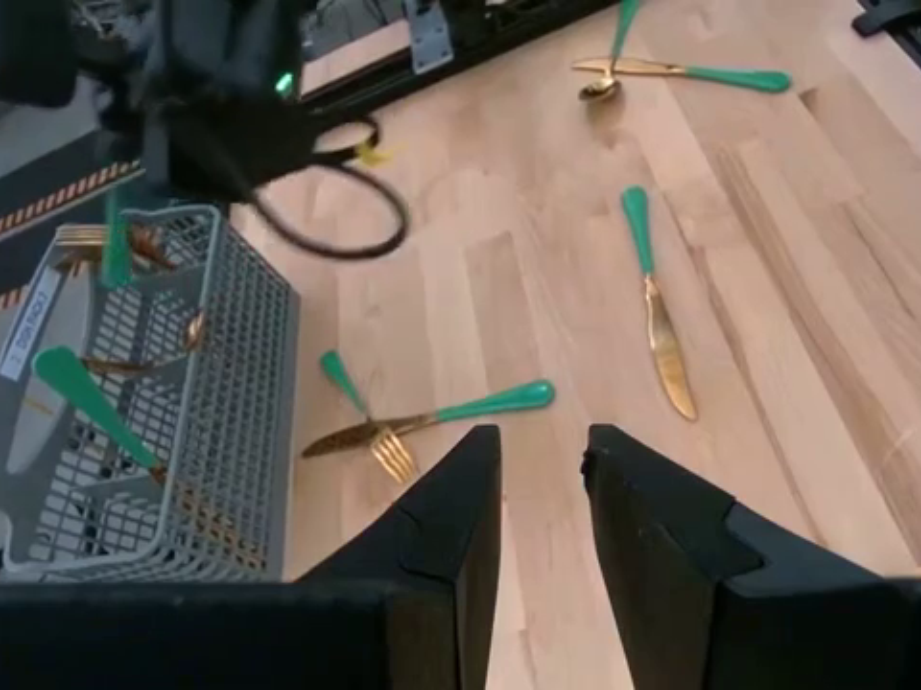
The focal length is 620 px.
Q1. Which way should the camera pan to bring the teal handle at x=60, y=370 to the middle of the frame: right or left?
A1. left

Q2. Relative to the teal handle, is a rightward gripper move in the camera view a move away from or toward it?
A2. away from

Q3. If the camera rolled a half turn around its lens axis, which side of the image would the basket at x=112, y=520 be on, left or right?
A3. right

